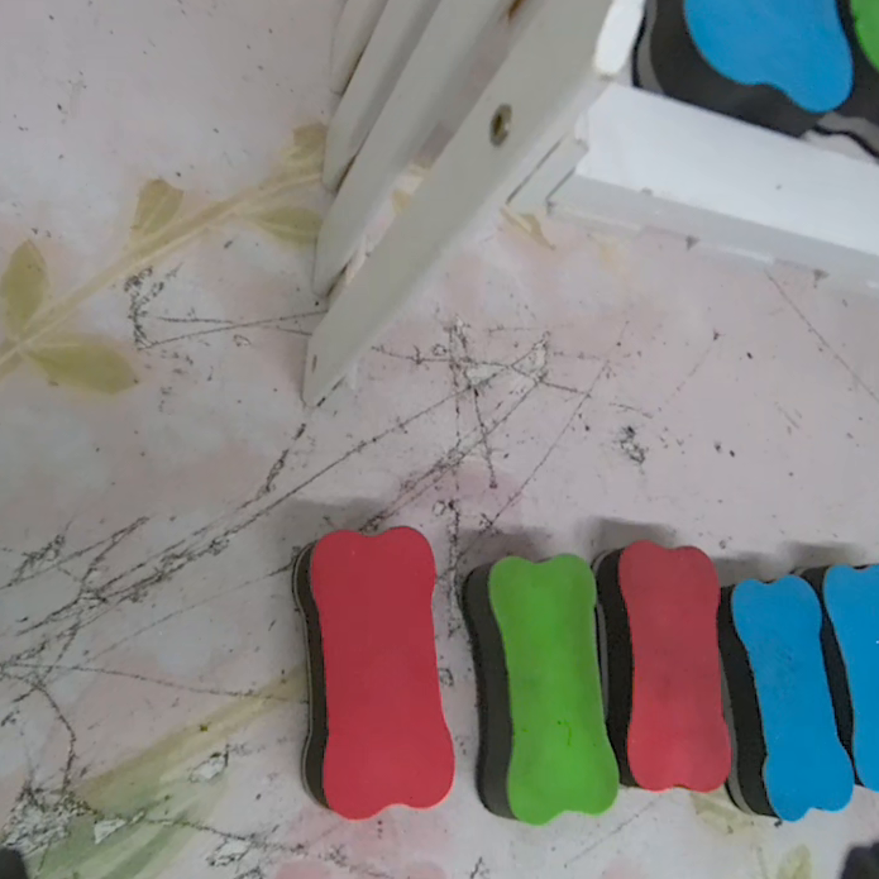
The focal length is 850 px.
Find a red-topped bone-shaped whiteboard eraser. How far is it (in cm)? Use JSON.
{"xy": [378, 731], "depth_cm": 23.0}
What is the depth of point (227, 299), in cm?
26.6
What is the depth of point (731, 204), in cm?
15.5
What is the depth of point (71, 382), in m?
0.243
